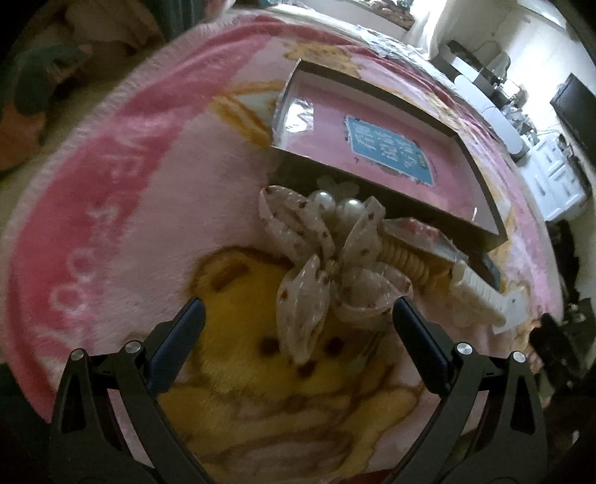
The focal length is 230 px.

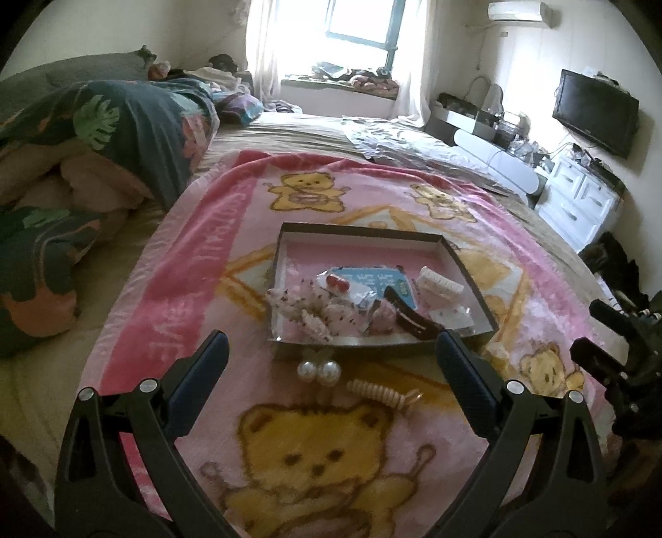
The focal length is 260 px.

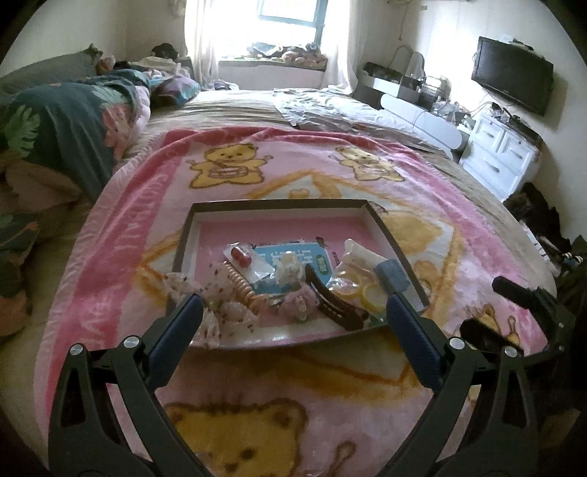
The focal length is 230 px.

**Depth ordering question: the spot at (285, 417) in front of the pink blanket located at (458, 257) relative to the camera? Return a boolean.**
true

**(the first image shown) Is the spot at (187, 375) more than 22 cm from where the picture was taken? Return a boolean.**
false

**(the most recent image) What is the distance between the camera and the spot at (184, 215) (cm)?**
36.2 cm

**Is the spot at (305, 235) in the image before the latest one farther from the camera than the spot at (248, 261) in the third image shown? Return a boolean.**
true

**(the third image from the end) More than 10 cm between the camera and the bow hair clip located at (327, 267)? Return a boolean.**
true

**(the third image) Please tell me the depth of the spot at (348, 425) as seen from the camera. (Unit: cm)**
15.8 cm

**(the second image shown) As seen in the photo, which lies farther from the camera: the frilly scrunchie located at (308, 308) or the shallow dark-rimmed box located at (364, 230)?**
the shallow dark-rimmed box

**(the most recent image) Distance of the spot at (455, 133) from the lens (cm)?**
129.2 cm

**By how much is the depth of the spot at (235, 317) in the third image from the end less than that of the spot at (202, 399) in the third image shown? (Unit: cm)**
4.4 cm

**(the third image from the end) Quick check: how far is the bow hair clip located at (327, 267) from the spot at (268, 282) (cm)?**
3.7 cm

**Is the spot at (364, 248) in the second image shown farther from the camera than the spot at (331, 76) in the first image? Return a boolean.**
true

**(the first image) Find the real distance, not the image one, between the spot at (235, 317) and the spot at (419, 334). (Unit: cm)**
9.5 cm

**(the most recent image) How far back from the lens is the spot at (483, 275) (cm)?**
33.2 cm

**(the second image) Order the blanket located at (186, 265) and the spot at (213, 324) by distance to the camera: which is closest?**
the spot at (213, 324)

